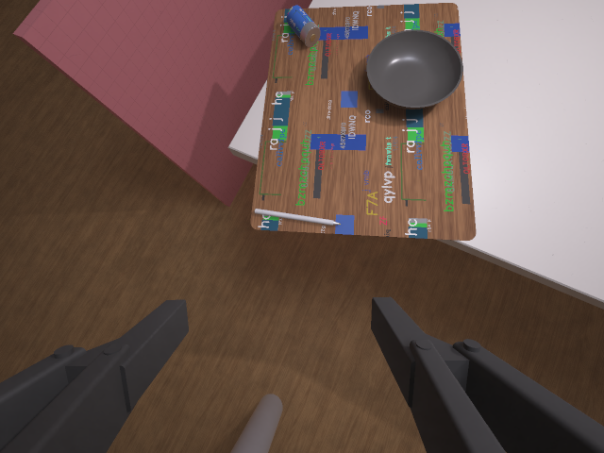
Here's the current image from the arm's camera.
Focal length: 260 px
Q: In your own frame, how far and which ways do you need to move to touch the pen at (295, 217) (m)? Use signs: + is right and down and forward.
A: +0.004, -0.005, +0.269
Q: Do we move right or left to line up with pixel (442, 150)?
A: right
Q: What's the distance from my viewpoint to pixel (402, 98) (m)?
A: 0.416
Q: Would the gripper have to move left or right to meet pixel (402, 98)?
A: right
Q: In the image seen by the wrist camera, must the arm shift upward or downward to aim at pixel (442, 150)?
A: up
